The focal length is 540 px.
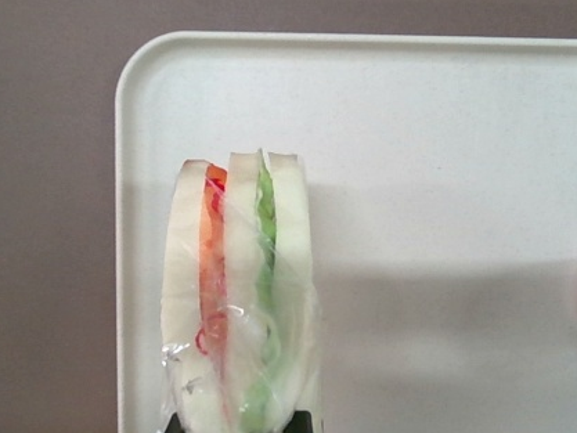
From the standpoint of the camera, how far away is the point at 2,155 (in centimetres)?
27.2

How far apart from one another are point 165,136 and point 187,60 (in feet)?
0.126

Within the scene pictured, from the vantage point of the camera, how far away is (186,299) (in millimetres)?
163

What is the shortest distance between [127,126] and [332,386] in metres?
0.166

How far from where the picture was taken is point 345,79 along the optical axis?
10.34 inches

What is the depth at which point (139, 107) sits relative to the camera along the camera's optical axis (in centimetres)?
26.3

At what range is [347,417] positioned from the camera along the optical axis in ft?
0.895

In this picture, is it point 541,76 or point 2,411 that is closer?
point 541,76

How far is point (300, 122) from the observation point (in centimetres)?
26.5

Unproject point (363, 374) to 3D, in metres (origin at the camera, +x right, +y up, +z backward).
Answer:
(0.038, -0.081, -0.271)

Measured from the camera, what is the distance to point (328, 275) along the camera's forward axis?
0.268 meters

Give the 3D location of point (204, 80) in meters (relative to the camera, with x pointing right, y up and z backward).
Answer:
(-0.041, 0.066, -0.264)

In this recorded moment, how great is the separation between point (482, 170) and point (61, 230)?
0.700 ft

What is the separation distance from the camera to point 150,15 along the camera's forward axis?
26.5 cm

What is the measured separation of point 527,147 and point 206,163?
0.158 m
